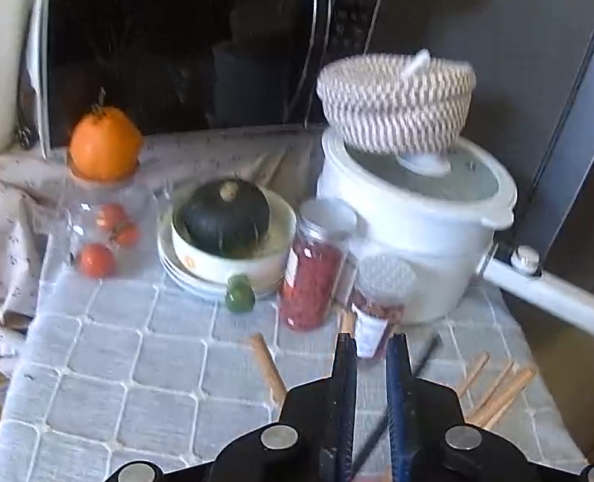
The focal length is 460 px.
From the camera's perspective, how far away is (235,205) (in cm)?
51.4

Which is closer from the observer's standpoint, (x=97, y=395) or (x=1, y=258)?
(x=97, y=395)

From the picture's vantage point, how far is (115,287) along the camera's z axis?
518 mm

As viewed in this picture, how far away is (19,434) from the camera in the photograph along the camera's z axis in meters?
0.346

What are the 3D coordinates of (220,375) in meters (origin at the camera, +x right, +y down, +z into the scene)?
(-0.081, 0.135, 0.452)

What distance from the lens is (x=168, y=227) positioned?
536 mm

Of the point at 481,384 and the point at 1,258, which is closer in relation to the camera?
the point at 481,384

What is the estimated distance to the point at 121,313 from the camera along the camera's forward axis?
0.490 metres

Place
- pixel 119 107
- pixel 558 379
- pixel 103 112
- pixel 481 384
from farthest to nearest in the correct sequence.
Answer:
pixel 558 379 → pixel 119 107 → pixel 481 384 → pixel 103 112

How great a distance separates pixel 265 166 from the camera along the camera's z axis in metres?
0.710

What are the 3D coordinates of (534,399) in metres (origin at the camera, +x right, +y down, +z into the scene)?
(0.272, 0.190, 0.463)

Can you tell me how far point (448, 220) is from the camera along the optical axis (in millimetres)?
437

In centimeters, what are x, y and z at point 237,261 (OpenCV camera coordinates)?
(-6.3, 2.1, 48.4)

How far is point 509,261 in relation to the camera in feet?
1.640

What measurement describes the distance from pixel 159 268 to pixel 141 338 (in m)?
0.113

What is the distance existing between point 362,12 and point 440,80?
0.789 feet

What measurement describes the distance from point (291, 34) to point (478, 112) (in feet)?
1.085

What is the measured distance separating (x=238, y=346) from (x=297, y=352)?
64 millimetres

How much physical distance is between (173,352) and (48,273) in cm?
21.4

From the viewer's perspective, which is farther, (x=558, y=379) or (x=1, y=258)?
(x=558, y=379)

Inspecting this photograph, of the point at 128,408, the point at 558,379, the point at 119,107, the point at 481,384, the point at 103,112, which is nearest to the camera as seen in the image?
the point at 128,408

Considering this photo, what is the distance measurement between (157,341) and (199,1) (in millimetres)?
389

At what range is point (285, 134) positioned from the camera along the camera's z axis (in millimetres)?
683
